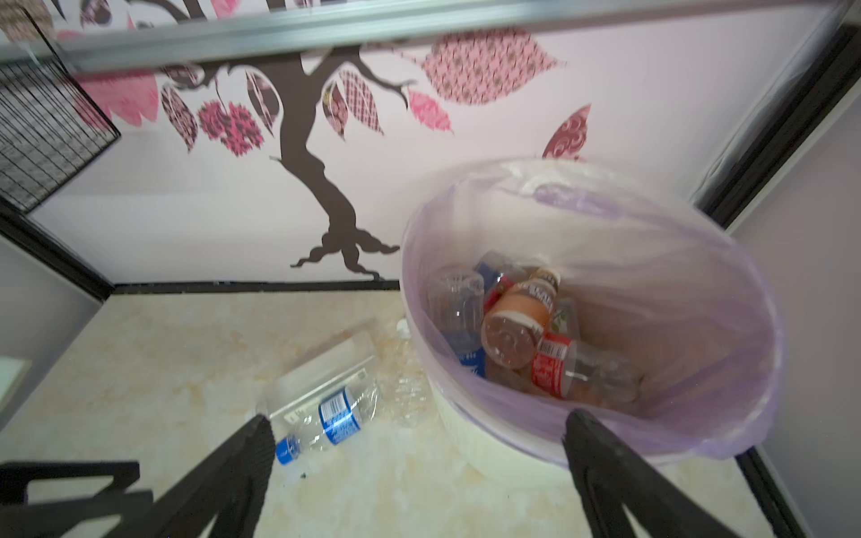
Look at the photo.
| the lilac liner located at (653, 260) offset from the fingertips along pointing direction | 194 millimeters |
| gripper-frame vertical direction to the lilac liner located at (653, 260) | down |
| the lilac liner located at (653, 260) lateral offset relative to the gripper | 231 millimeters right |
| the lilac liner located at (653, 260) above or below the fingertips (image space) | above |
